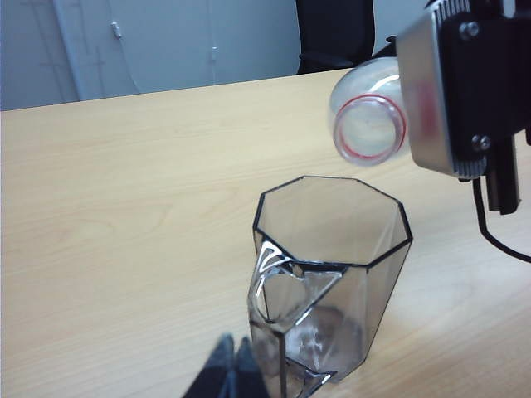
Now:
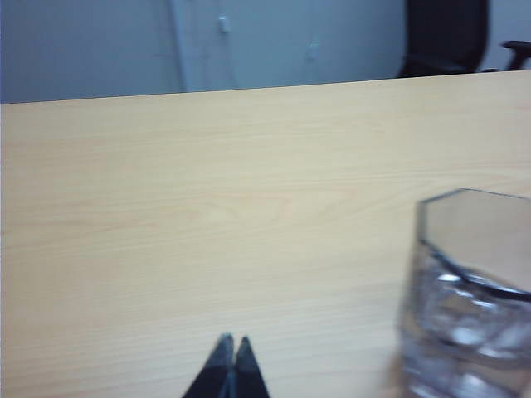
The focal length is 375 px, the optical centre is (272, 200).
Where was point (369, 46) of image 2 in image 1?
[268, 46]
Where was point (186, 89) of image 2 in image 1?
[80, 98]
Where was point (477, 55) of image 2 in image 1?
[368, 49]
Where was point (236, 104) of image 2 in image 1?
[120, 112]
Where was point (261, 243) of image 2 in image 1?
[140, 253]
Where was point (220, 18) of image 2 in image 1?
[112, 23]
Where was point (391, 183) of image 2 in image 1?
[273, 178]
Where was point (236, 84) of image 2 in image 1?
[137, 91]
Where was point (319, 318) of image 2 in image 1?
[196, 320]
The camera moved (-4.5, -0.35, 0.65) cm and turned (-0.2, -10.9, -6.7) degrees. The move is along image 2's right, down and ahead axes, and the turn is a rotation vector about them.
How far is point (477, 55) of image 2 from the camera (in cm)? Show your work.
Match in image 1: (368, 49)
Lens distortion: small
Corrected for the turn = (368, 49) rotated by (0.2, 10.9, 6.7) degrees = (468, 53)
Shift in x = 468 - 477 = -9 px, too small to triangulate
Depth by eye ~ 166.9 cm
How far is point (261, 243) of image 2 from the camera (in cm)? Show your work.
Match in image 1: (140, 253)
Lens distortion: small
Corrected for the turn = (140, 253) rotated by (0.2, 10.9, 6.7) degrees = (211, 238)
Shift in x = 211 - 261 = -50 px
Pixels from centre = 211 - 272 = -61 px
Depth = (focal length * move right - pixels from centre * move ahead) / shift = (375 * (-4.5) - (-61) * 0.65) / (-50) = (-1687.5 - (-39.65)) / (-50) = -1647.85 / (-50) = 33.0 cm
